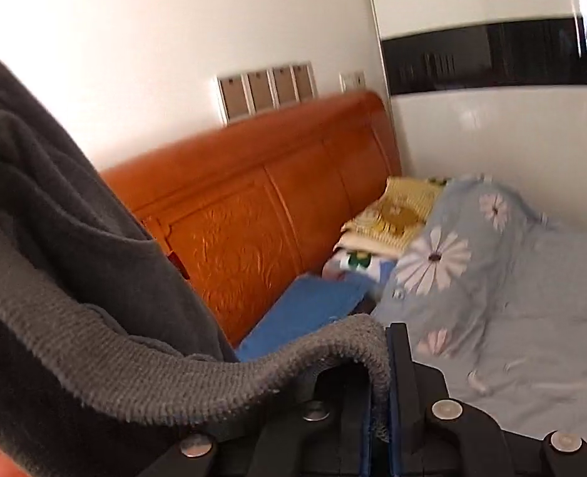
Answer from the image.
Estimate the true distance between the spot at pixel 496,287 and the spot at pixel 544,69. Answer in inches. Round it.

roughly 33 in

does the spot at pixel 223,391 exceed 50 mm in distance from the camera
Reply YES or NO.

YES

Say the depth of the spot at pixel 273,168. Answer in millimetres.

It's roughly 1033 mm from the lens.

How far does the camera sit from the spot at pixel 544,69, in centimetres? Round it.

Its depth is about 108 cm.

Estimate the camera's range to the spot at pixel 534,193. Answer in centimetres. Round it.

Approximately 131 cm.

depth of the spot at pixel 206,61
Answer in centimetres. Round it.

99 cm or so.

